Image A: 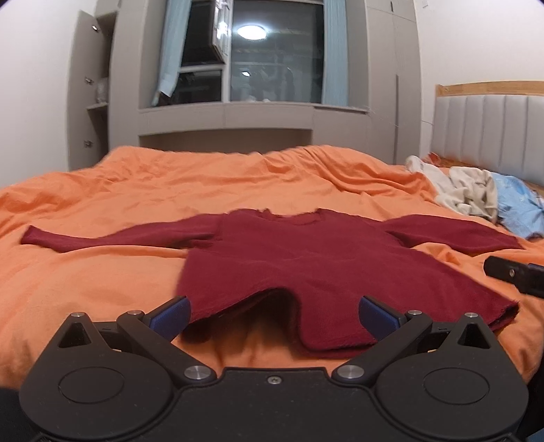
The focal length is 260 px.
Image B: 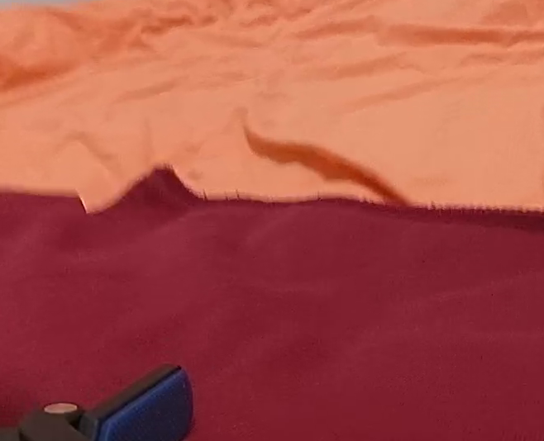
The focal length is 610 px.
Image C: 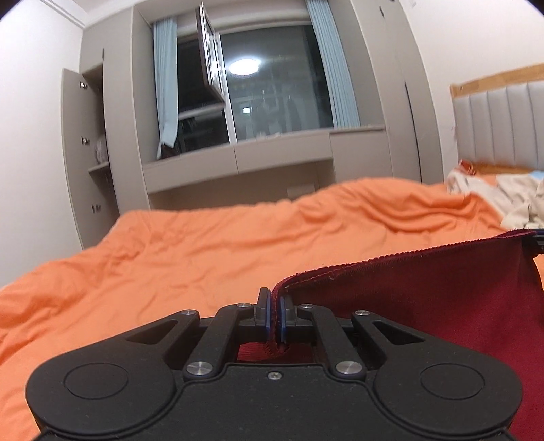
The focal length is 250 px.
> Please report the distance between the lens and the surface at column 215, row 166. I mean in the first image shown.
Depth: 112.7 cm.
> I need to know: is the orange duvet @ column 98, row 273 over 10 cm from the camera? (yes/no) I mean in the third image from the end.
Yes
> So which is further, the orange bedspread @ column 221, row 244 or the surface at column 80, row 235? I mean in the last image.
The surface at column 80, row 235, it's more distant.
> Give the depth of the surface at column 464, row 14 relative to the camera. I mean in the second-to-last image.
Looks like 85.2 cm.
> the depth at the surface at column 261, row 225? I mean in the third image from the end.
Close to 55.7 cm.
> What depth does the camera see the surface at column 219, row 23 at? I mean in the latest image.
188.4 cm from the camera.
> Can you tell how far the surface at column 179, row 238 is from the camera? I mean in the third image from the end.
About 49.2 cm from the camera.
